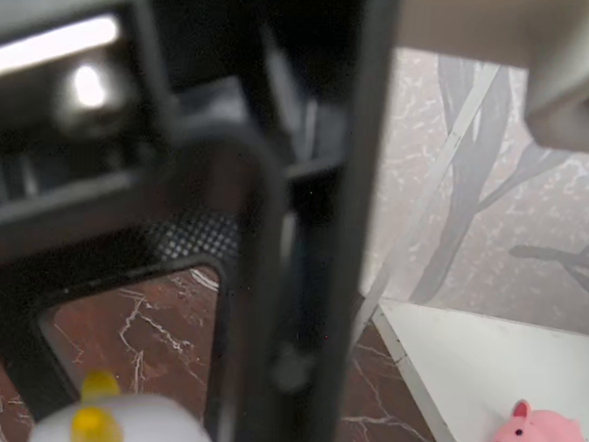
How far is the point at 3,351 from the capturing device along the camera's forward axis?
0.101 m

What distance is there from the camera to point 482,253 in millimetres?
713

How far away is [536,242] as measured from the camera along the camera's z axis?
2.231 ft

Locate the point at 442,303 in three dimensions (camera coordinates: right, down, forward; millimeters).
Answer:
(161, 92, 745)

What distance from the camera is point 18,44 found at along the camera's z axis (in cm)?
3.9

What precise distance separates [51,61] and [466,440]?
0.319 metres

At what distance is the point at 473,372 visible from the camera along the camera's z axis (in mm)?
380

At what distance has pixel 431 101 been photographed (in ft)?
2.405

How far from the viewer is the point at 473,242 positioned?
0.719m

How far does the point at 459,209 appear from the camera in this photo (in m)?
0.723

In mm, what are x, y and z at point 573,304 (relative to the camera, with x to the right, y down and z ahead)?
(265, 80, 664)

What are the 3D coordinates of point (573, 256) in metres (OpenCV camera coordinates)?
(0.262, 0.035, 0.660)

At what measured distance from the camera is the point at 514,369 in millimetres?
401
